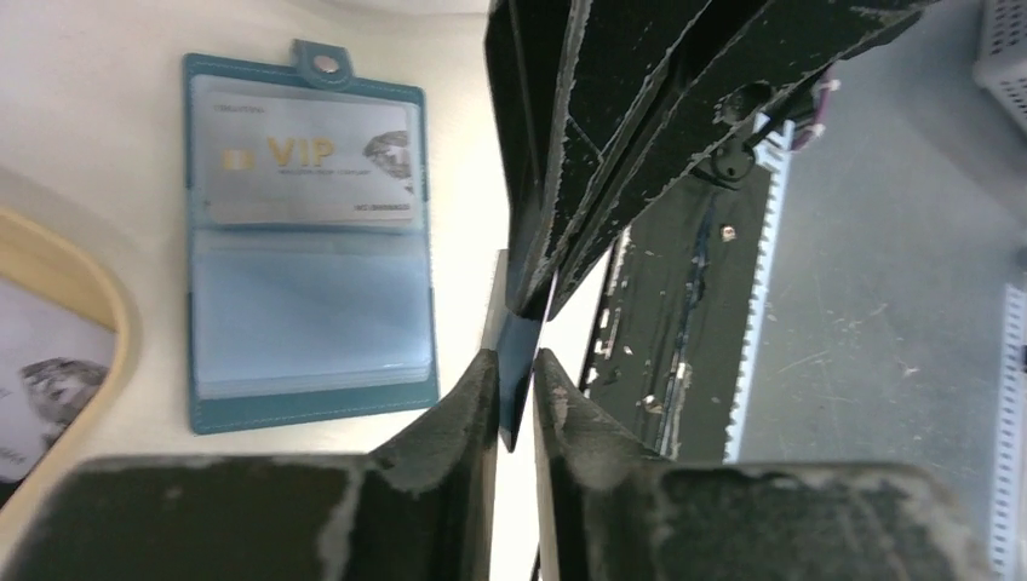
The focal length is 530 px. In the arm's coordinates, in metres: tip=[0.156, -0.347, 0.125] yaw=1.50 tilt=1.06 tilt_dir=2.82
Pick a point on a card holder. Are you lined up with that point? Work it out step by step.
Card holder: pixel (311, 327)
Where the gripper would land if it went straight down: (425, 357)
Gap right in the image ≈ -0.050 m
Gap up in the image ≈ 0.012 m
Image right, in the arm's axes = (cos(yaw), sin(yaw)) = (cos(1.50), sin(1.50)) = (0.071, 0.997)
Image up, in the arm's axes = (-sin(yaw), cos(yaw)) = (-0.997, 0.071)
Move = gap right * image right + gap up * image up = -0.050 * (0.071, 0.997) + 0.012 * (-0.997, 0.071) = (-0.016, -0.049) m
Goal = tip + move = (0.156, -0.347) + (-0.016, -0.049) = (0.140, -0.396) m
Length of the move = sqrt((-0.016)^2 + (-0.049)^2) = 0.052 m
Lined up (within 0.02 m)? 0.052 >= 0.02, so no
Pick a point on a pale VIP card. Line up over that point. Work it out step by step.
Pale VIP card: pixel (304, 162)
Where the gripper would land if it went straight down: (425, 357)
Gap right in the image ≈ -0.056 m
Gap up in the image ≈ 0.084 m
Image right, in the arm's axes = (cos(yaw), sin(yaw)) = (cos(1.50), sin(1.50)) = (0.071, 0.997)
Image up, in the arm's axes = (-sin(yaw), cos(yaw)) = (-0.997, 0.071)
Move = gap right * image right + gap up * image up = -0.056 * (0.071, 0.997) + 0.084 * (-0.997, 0.071) = (-0.088, -0.050) m
Goal = tip + move = (0.156, -0.347) + (-0.088, -0.050) = (0.068, -0.397) m
Length of the move = sqrt((-0.088)^2 + (-0.050)^2) = 0.101 m
Lined up before the move (within 0.02 m)? 0.101 >= 0.02, so no
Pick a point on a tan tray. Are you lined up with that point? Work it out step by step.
Tan tray: pixel (69, 285)
Where the gripper would land if it went straight down: (425, 357)
Gap right in the image ≈ -0.134 m
Gap up in the image ≈ 0.027 m
Image right, in the arm's axes = (cos(yaw), sin(yaw)) = (cos(1.50), sin(1.50)) = (0.071, 0.997)
Image up, in the arm's axes = (-sin(yaw), cos(yaw)) = (-0.997, 0.071)
Move = gap right * image right + gap up * image up = -0.134 * (0.071, 0.997) + 0.027 * (-0.997, 0.071) = (-0.036, -0.132) m
Goal = tip + move = (0.156, -0.347) + (-0.036, -0.132) = (0.120, -0.479) m
Length of the move = sqrt((-0.036)^2 + (-0.132)^2) = 0.137 m
Lined up (within 0.02 m)? 0.137 >= 0.02, so no
